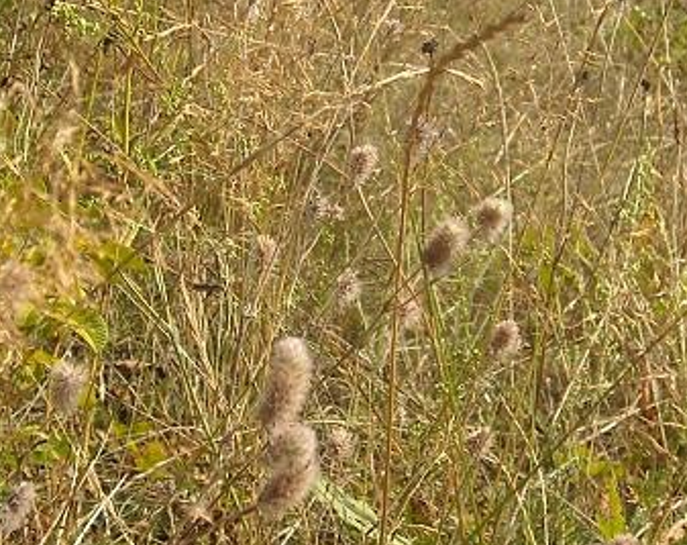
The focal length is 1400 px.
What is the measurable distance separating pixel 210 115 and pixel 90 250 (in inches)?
19.0

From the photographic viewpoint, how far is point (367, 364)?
79.6 inches

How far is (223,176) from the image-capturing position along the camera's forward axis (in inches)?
65.6

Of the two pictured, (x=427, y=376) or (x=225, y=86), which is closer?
(x=225, y=86)

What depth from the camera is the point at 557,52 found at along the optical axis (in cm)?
305

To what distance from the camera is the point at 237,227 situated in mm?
2202

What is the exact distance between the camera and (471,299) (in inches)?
98.5

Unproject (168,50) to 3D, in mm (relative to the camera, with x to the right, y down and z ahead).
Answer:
(-279, -355, 2226)

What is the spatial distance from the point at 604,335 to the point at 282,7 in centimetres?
73

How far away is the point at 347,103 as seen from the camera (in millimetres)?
1676

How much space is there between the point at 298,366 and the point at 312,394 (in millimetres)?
1019

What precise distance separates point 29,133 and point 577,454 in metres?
0.96

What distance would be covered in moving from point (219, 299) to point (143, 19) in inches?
16.7

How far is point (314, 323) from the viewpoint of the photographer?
191cm

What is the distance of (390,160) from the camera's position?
2685mm

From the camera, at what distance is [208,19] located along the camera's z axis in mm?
2179

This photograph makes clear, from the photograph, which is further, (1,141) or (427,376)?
(427,376)

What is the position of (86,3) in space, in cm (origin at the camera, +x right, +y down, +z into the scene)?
(-35, -37, 191)

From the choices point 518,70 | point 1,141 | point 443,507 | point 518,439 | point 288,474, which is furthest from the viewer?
point 518,70

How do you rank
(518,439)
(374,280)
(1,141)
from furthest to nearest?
(374,280), (518,439), (1,141)

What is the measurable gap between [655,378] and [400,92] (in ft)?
4.98

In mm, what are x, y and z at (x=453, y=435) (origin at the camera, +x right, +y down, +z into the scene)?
(126, 184, 1600)

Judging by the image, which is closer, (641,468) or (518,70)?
(641,468)
